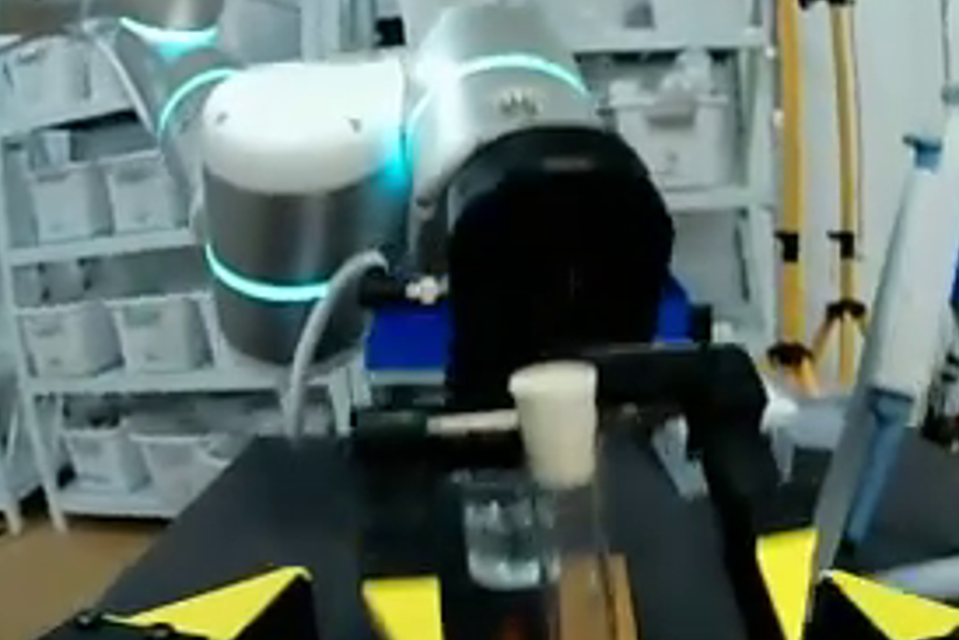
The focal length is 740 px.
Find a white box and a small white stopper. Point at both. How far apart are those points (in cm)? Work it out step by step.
White box: pixel (68, 340), depth: about 188.4 cm
Small white stopper: pixel (558, 396), depth: about 17.6 cm
Difference across the image: about 152.5 cm
Depth difference = 188.4 - 17.6 = 170.8 cm
Distance = sqrt(difference across the image^2 + depth difference^2) = sqrt(152.5^2 + 170.8^2) = 229.0 cm
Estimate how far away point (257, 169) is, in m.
0.32
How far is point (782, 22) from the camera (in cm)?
166.6
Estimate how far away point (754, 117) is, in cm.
214.8
